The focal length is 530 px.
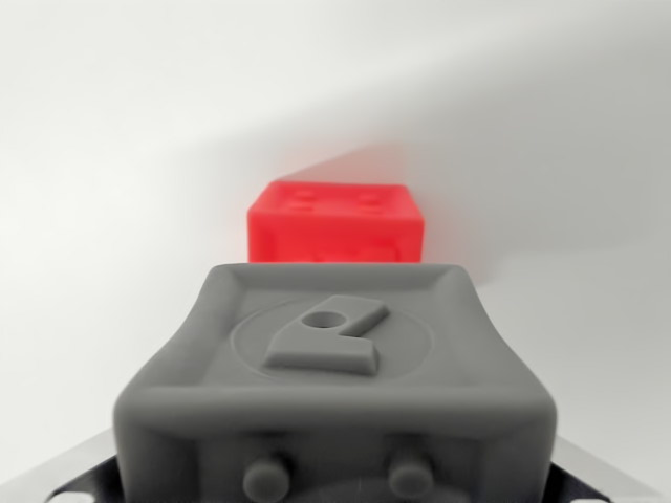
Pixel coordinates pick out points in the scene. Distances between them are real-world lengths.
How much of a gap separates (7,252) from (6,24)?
8.6cm

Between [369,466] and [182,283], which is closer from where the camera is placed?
[369,466]

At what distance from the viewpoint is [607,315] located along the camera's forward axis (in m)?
0.223

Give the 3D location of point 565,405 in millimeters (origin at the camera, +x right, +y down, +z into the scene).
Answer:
(98, 67, 235)

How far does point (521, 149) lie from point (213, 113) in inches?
4.60

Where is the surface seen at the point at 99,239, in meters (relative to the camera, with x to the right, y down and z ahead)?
(-0.098, -0.005, 0.213)

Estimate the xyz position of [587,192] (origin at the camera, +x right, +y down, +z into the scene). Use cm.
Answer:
(9.5, -2.4, 20.7)

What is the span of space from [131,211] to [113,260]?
2.3 centimetres

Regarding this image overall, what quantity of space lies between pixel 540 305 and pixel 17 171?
8.44 inches

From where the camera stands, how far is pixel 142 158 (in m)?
0.204

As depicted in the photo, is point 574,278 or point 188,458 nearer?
point 188,458

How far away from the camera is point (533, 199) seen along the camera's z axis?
20.8 cm

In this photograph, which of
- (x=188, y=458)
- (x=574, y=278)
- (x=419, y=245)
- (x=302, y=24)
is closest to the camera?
(x=188, y=458)

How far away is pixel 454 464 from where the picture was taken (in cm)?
7.3

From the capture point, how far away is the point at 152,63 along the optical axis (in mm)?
194

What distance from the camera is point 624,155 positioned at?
20.3cm

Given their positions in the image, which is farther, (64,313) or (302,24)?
(64,313)

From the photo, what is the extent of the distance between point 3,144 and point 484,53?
0.182 metres

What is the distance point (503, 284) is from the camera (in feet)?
0.718

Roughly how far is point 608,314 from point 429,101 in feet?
0.382

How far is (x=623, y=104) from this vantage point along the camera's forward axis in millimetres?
198

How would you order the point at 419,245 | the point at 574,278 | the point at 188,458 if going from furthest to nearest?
the point at 574,278 > the point at 419,245 > the point at 188,458

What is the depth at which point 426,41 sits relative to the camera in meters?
0.191
